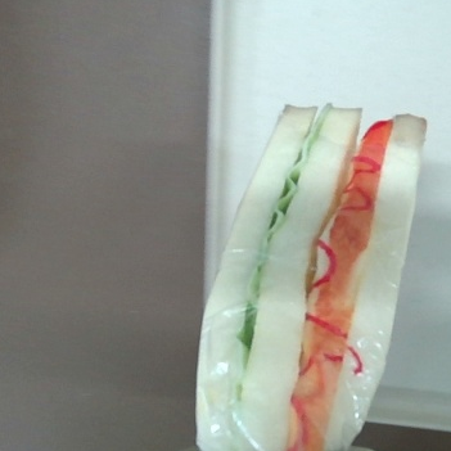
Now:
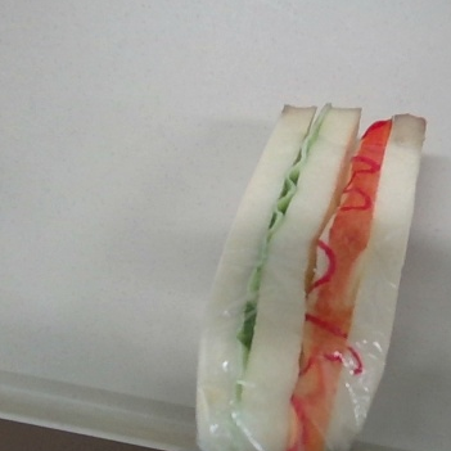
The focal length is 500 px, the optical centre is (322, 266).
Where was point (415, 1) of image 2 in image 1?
out of view
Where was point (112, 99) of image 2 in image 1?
hidden
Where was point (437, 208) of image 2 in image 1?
out of view
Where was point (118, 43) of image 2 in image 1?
[373, 107]
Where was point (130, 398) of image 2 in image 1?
[381, 388]
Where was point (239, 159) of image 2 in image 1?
out of view
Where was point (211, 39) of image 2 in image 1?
[449, 95]
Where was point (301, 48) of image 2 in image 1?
out of view
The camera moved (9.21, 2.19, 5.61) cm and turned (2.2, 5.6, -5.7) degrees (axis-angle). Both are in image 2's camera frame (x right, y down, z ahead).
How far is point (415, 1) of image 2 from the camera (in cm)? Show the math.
In image 1: out of view, so can't triangulate
Depth: about 19.7 cm
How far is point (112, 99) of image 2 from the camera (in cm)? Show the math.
In image 1: hidden, so can't triangulate
Depth: about 20.9 cm
